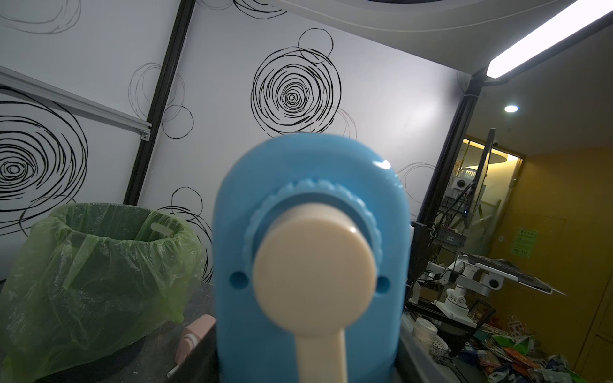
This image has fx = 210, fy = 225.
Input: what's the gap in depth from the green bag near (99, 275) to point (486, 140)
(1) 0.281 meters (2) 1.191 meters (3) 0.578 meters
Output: (1)
